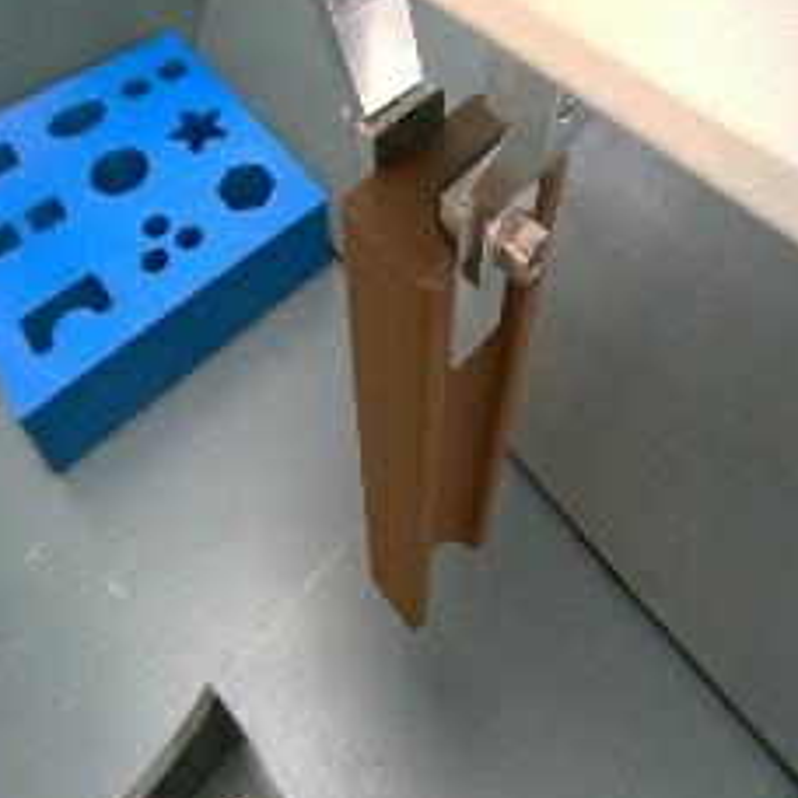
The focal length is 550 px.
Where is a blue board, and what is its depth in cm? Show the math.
Location: (127, 218)
Edges: (12, 107), (207, 355)
Span in the image = sqrt((207 - 12)**2 + (355 - 107)**2) = 315 px
Physical span ~ 23.3 cm
Depth = focal length * physical span / span in the image = 550 * 23.3 / 315 = 40.7 cm
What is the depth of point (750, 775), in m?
0.294
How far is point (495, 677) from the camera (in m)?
0.311
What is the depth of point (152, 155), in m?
0.418
